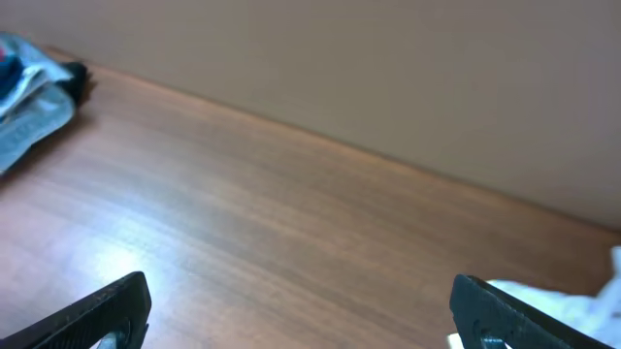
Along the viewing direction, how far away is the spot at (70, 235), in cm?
41.2 centimeters.

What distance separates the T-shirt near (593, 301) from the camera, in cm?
35.4 centimeters.

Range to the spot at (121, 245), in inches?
15.9 inches.

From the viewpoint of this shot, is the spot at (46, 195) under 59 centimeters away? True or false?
True.

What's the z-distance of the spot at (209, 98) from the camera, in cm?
55.9 centimeters.

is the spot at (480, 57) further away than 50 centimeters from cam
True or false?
False.

